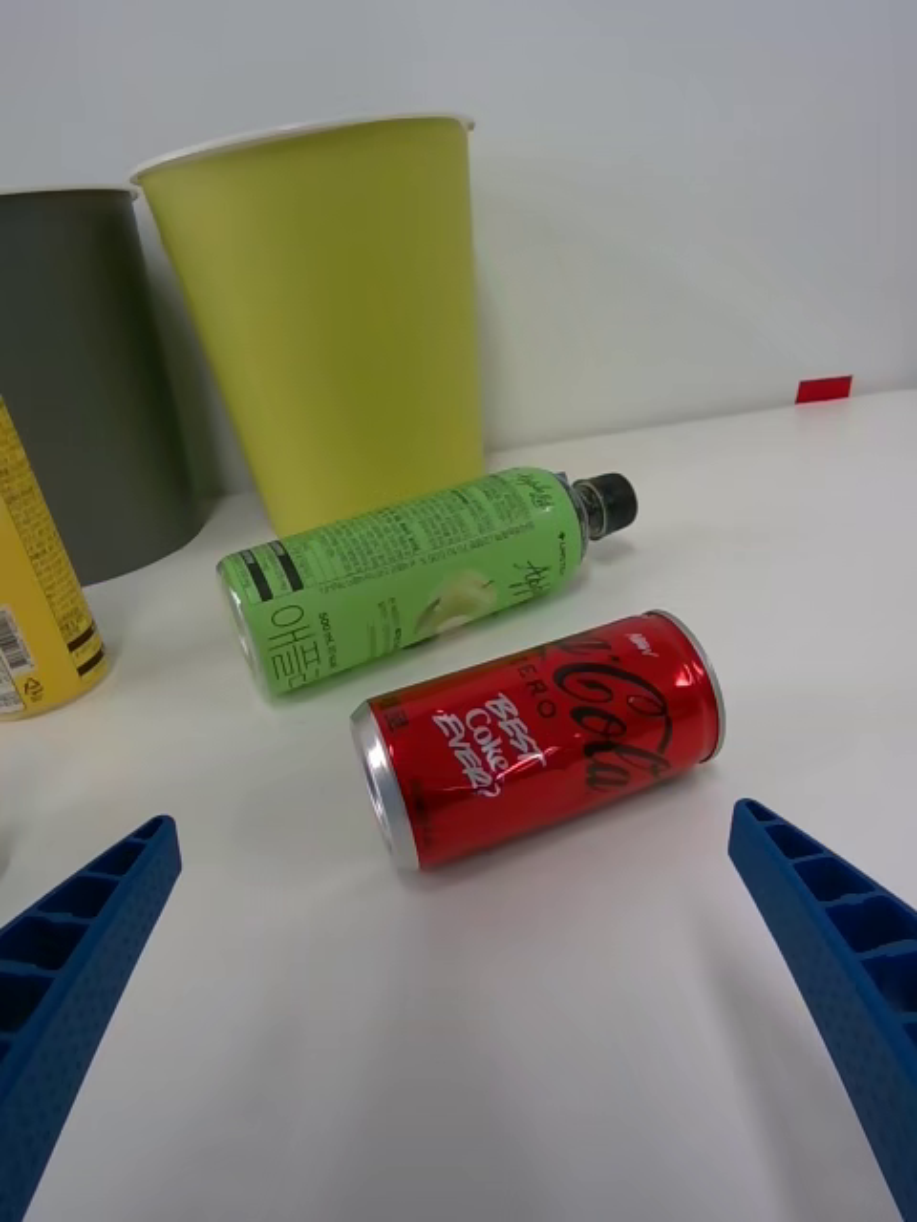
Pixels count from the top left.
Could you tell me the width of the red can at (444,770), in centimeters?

5.0 cm

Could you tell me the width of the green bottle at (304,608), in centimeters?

5.8 cm

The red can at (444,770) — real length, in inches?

4.2 in

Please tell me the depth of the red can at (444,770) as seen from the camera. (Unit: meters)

0.204 m

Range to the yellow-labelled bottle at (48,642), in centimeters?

34.1 cm

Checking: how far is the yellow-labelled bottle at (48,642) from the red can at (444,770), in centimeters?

23.0 cm

